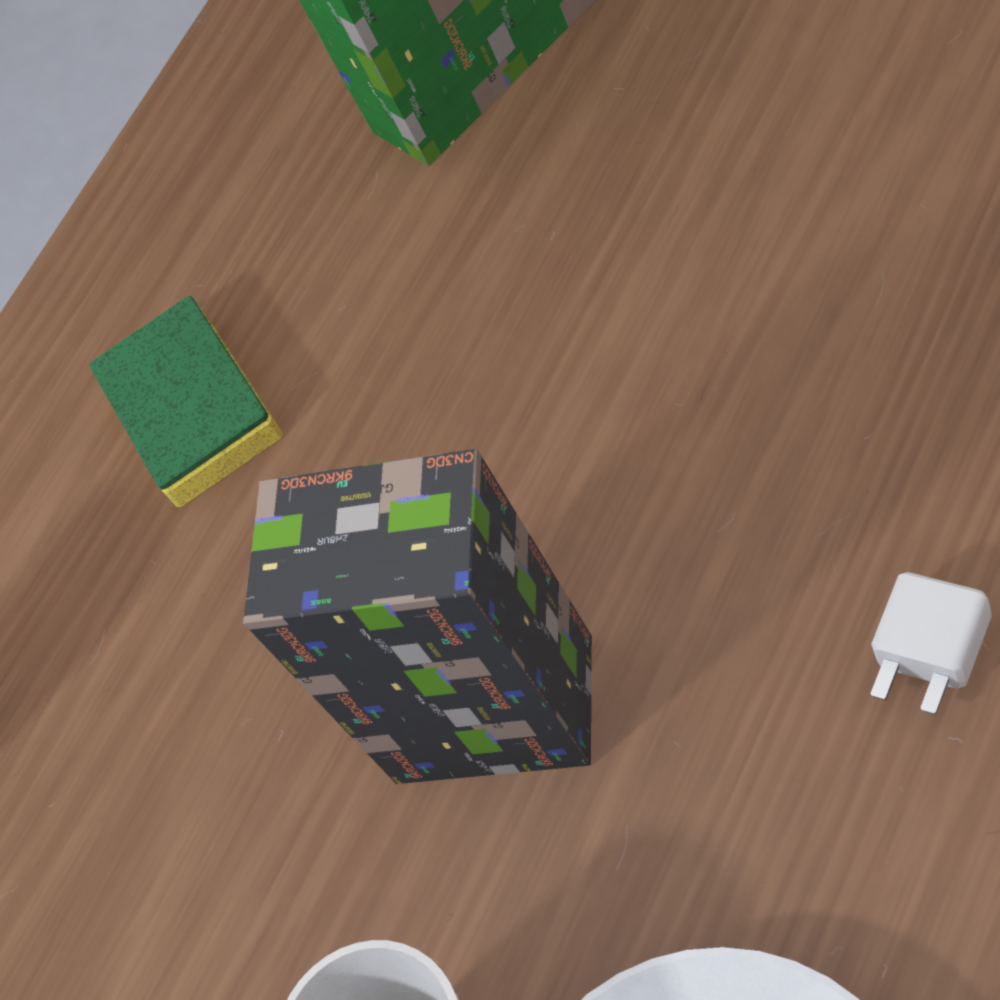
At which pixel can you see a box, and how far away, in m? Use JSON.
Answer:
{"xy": [422, 618], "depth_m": 0.703}

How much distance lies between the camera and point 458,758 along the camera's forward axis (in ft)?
2.684

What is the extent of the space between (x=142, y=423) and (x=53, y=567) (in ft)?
0.296

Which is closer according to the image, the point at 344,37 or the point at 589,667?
the point at 589,667

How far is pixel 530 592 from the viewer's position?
2.506ft

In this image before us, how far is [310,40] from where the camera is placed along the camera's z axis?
1.127 metres

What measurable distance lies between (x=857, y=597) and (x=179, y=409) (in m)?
0.373

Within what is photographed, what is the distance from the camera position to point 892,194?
0.929m

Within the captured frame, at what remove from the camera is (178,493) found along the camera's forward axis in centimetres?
96.1

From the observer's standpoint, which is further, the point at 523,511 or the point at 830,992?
the point at 523,511

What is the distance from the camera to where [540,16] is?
1.040 m

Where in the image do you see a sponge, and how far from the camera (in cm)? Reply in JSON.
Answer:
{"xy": [184, 401], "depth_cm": 97.4}

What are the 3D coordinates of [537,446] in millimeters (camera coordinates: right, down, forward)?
(19, -27, 919)

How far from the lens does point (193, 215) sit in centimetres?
108.1

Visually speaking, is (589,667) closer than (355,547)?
No

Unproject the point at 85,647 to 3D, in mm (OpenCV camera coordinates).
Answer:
(-213, 76, 944)

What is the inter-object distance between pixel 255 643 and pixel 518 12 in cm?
38.5

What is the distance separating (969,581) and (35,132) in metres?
1.783

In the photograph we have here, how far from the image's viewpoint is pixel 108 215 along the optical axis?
1.104 m
